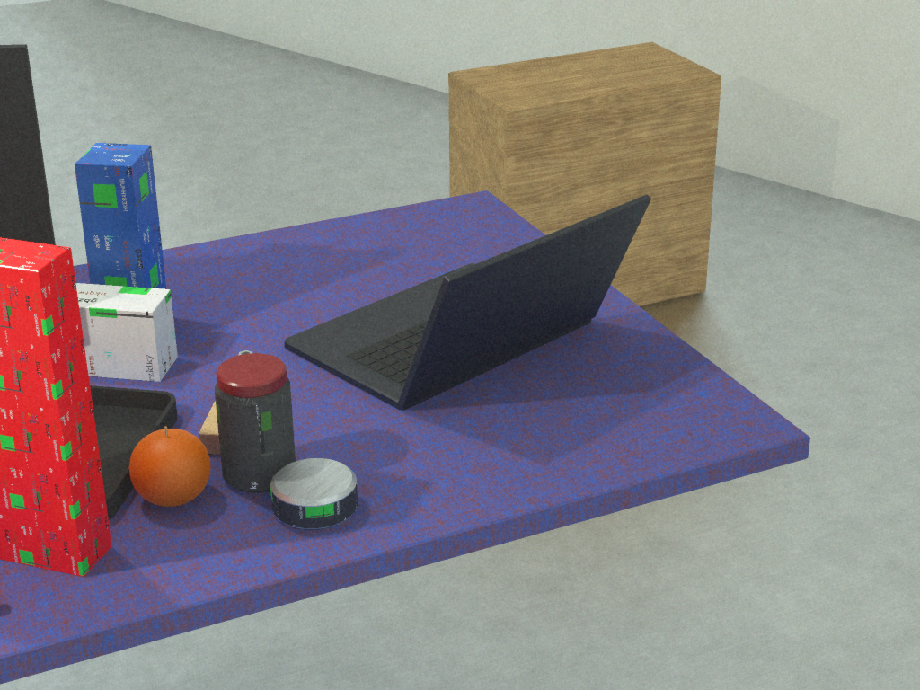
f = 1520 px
spatial distance the laptop at <475, 313> to the jar at <253, 420>:
0.9 ft
spatial distance the box at <120, 216> to the can at <314, 493>:
1.6 ft
spatial distance point <183, 483> to point <2, 429>:
0.6 ft
spatial distance point <898, 420> to point <349, 472>:
5.8 ft
